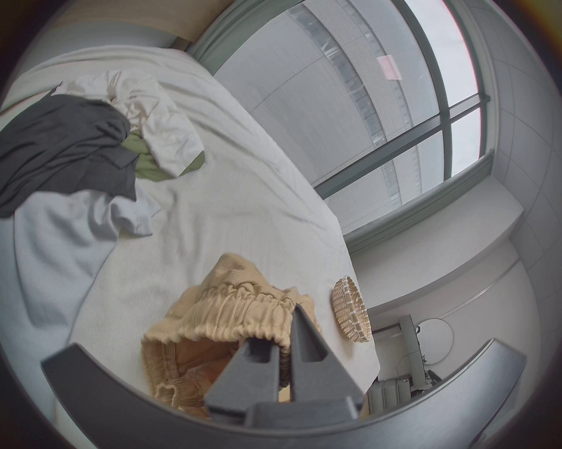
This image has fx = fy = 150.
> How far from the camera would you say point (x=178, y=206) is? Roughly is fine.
9 in
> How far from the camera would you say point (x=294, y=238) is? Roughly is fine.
21 in
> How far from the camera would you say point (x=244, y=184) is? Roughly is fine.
17 in
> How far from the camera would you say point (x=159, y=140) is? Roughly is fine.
8 in
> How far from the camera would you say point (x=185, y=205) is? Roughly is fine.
9 in
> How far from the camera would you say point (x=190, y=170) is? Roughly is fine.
11 in
